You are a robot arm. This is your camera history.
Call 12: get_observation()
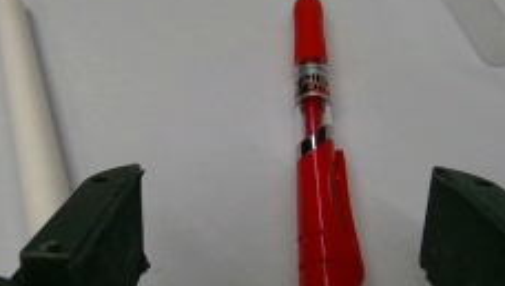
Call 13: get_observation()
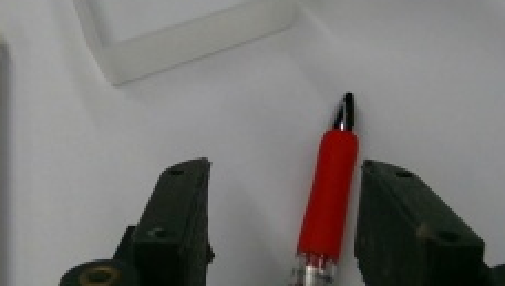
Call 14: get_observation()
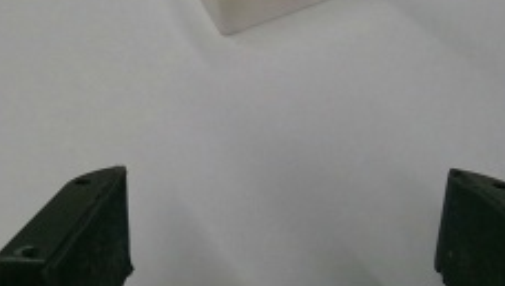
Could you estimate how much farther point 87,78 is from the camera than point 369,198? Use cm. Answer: 3.9 cm
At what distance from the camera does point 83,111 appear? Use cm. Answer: 16.1 cm
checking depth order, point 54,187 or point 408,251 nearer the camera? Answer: Point 408,251
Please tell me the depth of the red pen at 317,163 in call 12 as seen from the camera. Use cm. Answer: 13.5 cm
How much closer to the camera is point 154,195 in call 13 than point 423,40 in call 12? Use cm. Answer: 9.9 cm
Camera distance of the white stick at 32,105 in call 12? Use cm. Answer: 16.0 cm
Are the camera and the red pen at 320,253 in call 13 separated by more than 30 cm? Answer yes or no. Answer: No
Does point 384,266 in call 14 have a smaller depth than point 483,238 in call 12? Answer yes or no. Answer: No
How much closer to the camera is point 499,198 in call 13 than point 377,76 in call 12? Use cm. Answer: 2.9 cm
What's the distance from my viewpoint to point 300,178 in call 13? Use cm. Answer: 14.7 cm
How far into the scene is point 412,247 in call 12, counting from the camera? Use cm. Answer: 12.7 cm
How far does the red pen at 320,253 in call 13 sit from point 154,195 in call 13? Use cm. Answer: 5.8 cm
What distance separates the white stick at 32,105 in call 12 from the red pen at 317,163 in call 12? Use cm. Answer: 9.7 cm
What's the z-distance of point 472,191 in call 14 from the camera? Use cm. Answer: 8.5 cm
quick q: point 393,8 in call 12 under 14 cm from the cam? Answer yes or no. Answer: No
